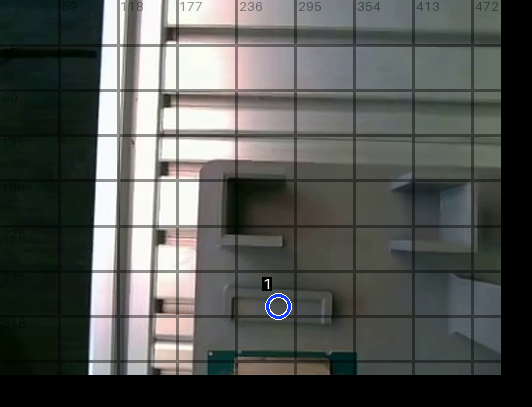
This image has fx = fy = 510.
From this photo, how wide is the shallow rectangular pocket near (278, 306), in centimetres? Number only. 1.8
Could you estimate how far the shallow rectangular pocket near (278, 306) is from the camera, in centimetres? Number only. 27.5
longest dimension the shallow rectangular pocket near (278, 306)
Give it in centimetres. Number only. 5.8
